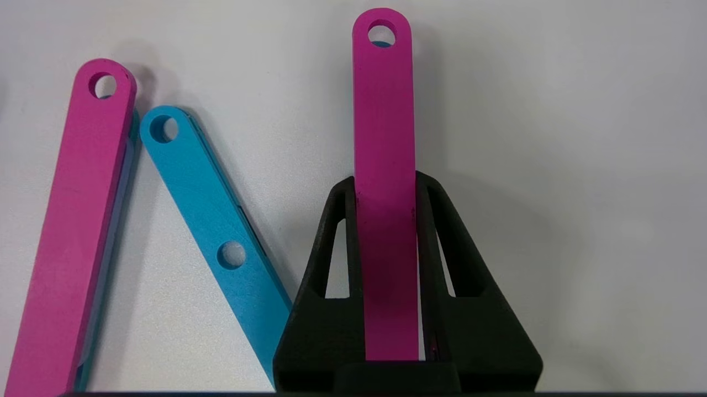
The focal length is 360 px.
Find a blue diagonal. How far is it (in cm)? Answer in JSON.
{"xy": [215, 220], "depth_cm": 12.5}
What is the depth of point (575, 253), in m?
0.13
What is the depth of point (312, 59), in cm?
13.4
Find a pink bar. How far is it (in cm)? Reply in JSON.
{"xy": [384, 111], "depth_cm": 11.8}
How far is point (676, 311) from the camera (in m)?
0.13
